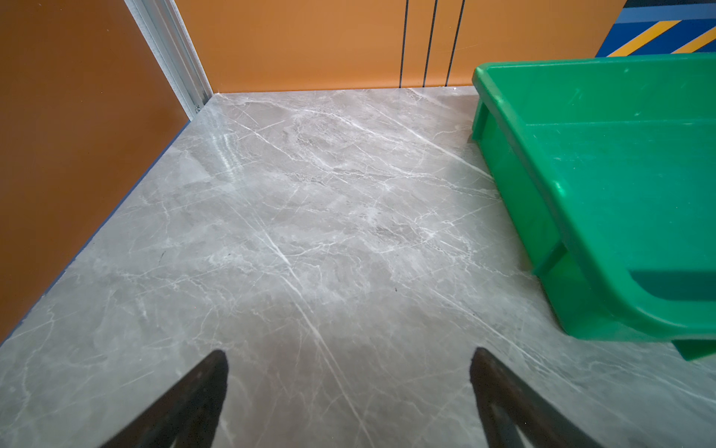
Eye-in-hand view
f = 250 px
**Question:** fingers -> the green storage box at pixel (x=619, y=174): lateral, vertical, depth? (in cm)
**Answer:** 24.6cm right, 1.9cm up and 15.9cm forward

